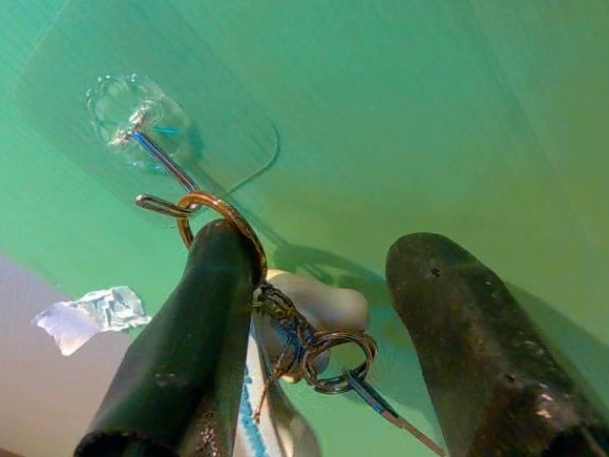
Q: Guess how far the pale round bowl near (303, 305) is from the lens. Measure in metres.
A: not in the image
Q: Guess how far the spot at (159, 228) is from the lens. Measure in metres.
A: 0.130
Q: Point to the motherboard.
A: not in the image
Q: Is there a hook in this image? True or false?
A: true
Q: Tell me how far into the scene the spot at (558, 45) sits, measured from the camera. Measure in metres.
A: 0.082
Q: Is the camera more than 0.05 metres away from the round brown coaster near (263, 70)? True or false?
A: not in the image
